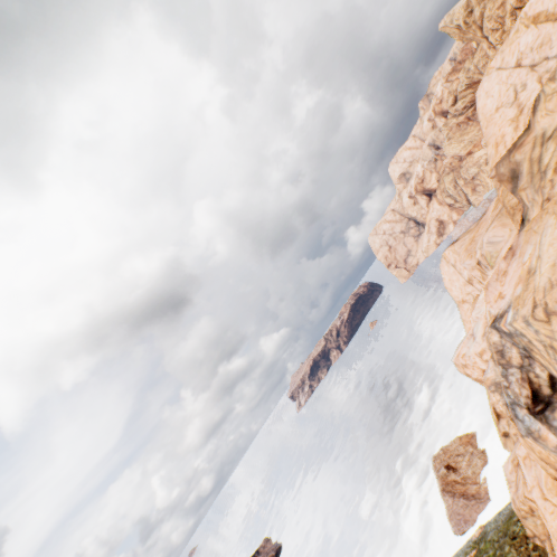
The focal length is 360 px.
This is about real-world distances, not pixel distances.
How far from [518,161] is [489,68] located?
16669mm

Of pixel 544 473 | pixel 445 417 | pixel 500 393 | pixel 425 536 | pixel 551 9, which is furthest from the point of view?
pixel 445 417

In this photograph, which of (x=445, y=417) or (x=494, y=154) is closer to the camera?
(x=494, y=154)

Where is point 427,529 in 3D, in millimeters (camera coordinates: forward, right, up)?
(47729, 20419, -34028)

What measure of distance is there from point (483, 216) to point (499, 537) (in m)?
32.8

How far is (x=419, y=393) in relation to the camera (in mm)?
77548

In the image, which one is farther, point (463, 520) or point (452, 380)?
point (452, 380)

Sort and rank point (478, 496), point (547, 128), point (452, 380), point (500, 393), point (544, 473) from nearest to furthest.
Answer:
point (500, 393) < point (547, 128) < point (544, 473) < point (478, 496) < point (452, 380)

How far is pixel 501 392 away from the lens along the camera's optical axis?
17.8m

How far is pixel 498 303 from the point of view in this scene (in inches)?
591

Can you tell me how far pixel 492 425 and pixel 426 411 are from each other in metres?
21.6

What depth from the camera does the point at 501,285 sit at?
1519 centimetres

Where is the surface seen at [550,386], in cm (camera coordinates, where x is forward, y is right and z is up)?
(1381, 1078, -426)

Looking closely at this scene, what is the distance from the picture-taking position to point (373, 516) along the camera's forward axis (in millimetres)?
63310

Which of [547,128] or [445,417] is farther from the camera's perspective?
[445,417]

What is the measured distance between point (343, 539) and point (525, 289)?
2929 inches

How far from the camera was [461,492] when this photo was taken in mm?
44462

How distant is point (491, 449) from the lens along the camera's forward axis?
151 ft

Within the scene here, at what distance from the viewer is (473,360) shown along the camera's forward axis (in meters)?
21.0

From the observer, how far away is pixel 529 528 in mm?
29302

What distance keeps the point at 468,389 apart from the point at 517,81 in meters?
48.1

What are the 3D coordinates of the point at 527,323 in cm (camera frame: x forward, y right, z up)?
(1211, 862, -157)

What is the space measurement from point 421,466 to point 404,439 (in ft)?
39.6
